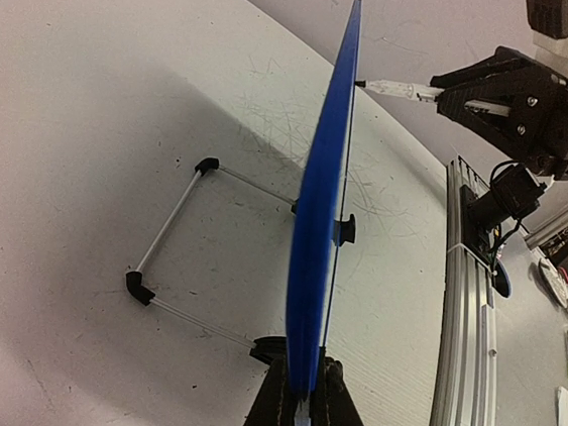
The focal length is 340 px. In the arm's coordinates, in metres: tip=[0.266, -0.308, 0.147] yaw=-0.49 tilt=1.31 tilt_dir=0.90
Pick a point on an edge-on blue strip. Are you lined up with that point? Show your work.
Edge-on blue strip: at (320, 183)
Where the gripper would land if lowered vertically: (184, 415)
Gap right in the image ≈ -0.033 m, ignoring height (the point only appears right of the landing spot because of the viewpoint)
Gap up in the image ≈ 0.009 m
Image right, in the arm's axes = (cos(yaw), sin(yaw)) = (cos(-0.49), sin(-0.49)) = (0.882, -0.471)
Image up, in the arm's axes = (-sin(yaw), cos(yaw)) = (0.471, 0.882)
Move = gap right * image right + gap up * image up = -0.033 * (0.882, -0.471) + 0.009 * (0.471, 0.882) = (-0.025, 0.023) m
New position = tip + move = (0.266, -0.308) + (-0.025, 0.023) = (0.241, -0.285) m
Length of the move = sqrt((-0.025)^2 + 0.023^2) = 0.034 m
Lined up (within 0.02 m)? 0.034 >= 0.02, so no
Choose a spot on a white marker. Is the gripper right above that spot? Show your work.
White marker: at (417, 92)
Where the gripper would land if lowered vertically: (184, 415)
Gap right in the image ≈ 0.049 m
Gap up in the image ≈ 0.148 m
Image right, in the arm's axes = (cos(yaw), sin(yaw)) = (cos(-0.49), sin(-0.49)) = (0.882, -0.471)
Image up, in the arm's axes = (-sin(yaw), cos(yaw)) = (0.471, 0.882)
Move = gap right * image right + gap up * image up = 0.049 * (0.882, -0.471) + 0.148 * (0.471, 0.882) = (0.113, 0.107) m
New position = tip + move = (0.266, -0.308) + (0.113, 0.107) = (0.379, -0.201) m
Length of the move = sqrt(0.113^2 + 0.107^2) = 0.156 m
Lined up (within 0.02 m)? 0.156 >= 0.02, so no
